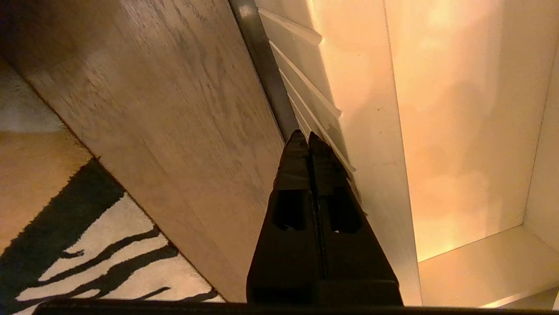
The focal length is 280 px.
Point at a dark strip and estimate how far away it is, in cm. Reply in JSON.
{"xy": [92, 191], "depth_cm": 53.3}
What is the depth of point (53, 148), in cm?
48.0
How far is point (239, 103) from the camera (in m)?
0.51
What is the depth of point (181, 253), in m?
0.65
